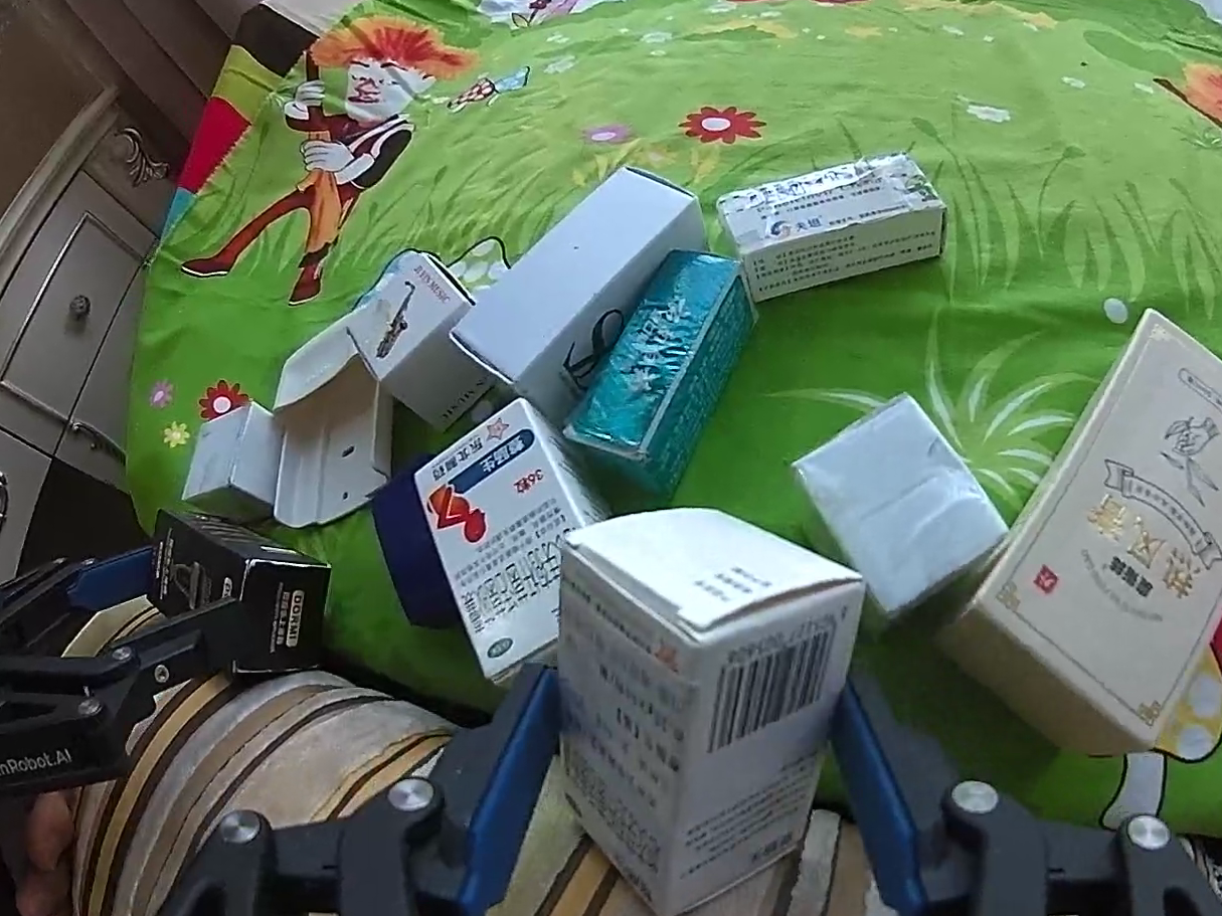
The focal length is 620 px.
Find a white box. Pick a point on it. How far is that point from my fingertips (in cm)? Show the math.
Where the fingertips would meet: at (701, 684), depth ≈ 12.9 cm
White box: at (702, 694), depth ≈ 8.4 cm
Ahead = object depth - fingertip depth = 8.4 - 12.9 = -4.5 cm
Right of the fingertips ≈ 0.0 cm
Down from the fingertips ≈ -1.1 cm
Total distance = sqrt(ahead^2 + right^2 + down^2) = sqrt((-4.5)^2 + 0.0^2 + (-1.1)^2) = 4.6 cm
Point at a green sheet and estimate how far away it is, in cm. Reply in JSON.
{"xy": [989, 90], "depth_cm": 22.6}
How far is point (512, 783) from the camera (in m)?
0.085
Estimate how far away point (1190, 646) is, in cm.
9.5
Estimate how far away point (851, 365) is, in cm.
19.0
